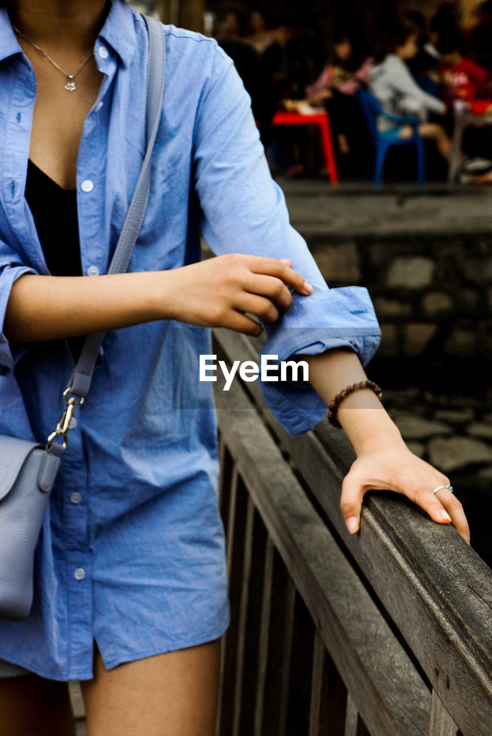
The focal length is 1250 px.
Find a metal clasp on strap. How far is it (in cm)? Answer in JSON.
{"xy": [65, 420], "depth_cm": 133.5}
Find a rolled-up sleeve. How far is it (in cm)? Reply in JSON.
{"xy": [270, 234], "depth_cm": 138.0}
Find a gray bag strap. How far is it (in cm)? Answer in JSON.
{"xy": [136, 201], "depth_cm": 135.7}
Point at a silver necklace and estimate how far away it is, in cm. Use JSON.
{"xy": [68, 76], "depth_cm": 139.1}
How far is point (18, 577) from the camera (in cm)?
131.6
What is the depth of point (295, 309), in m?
1.345
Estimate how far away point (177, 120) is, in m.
1.390
